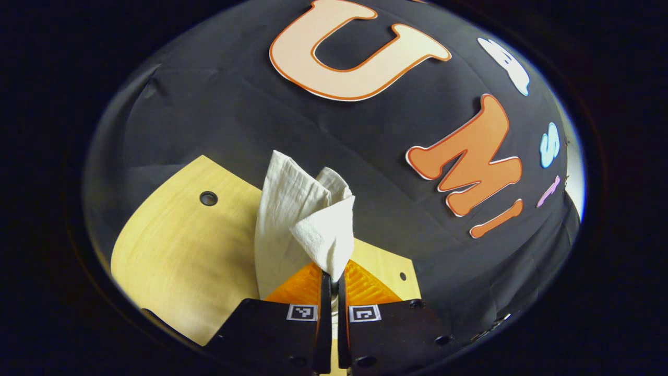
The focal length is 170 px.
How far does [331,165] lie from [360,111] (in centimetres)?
17.5

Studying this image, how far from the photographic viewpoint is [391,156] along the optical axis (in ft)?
1.231

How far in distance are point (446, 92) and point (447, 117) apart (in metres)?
0.066

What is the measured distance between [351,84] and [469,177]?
412 mm

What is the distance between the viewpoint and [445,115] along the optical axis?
26.3cm

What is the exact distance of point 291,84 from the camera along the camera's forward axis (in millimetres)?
276

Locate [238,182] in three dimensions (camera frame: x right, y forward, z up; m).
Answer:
(-0.330, 0.514, 0.035)

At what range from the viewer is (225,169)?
50.9 centimetres

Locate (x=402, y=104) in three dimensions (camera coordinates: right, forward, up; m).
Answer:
(0.139, 0.275, 0.199)

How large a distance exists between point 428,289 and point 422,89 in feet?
3.420

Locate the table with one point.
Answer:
(183,245)

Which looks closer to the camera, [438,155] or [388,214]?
[438,155]

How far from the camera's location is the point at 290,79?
0.865 ft

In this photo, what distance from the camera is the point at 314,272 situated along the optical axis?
0.112 metres

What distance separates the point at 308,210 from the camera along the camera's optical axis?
17.0 cm

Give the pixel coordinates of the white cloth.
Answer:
(307, 219)

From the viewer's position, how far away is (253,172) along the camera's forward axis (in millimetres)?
491

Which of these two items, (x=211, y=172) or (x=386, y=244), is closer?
(x=211, y=172)

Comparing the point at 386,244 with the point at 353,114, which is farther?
the point at 386,244
